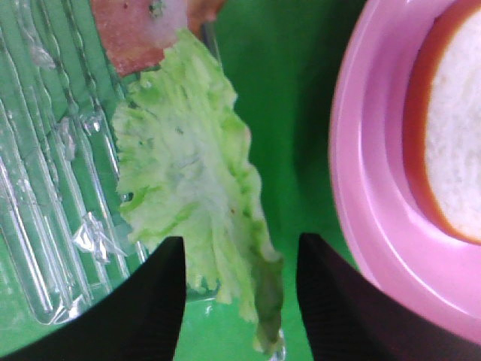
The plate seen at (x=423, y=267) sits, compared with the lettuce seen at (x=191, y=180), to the right in the photo.
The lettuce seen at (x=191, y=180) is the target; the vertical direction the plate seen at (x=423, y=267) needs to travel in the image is up.
